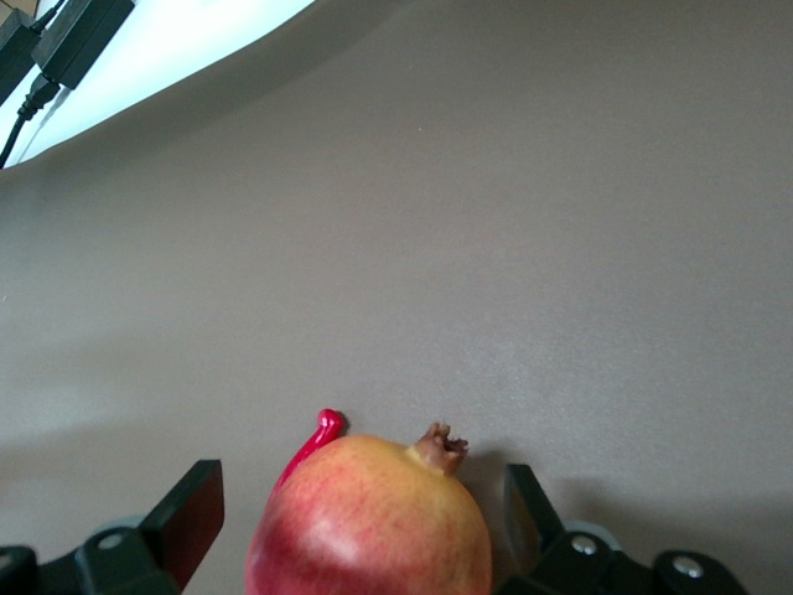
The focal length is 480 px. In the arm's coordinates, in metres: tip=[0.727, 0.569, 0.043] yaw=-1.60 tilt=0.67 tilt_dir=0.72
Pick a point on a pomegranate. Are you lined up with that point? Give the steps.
Pomegranate: pixel (372, 527)
Where the gripper would land if lowered straight down: (368, 473)
Error right in the image ≈ 0.014 m
Error up in the image ≈ -0.015 m
Image right, in the arm's axes = (cos(yaw), sin(yaw)) = (cos(-1.60), sin(-1.60)) = (-0.029, -1.000)
Image up, in the arm's axes = (-sin(yaw), cos(yaw)) = (1.000, -0.029)
Move = error right × image right + error up × image up = 0.014 × (-0.029, -1.000) + (-0.015) × (1.000, -0.029) = (-0.015, -0.014) m
Target = tip + move = (0.727, 0.569) + (-0.015, -0.014) = (0.712, 0.555) m
Length of the move = √((-0.015)² + (-0.014)²) = 0.021 m
Lined up (within 0.02 m)? 0.021 ≥ 0.02, so no
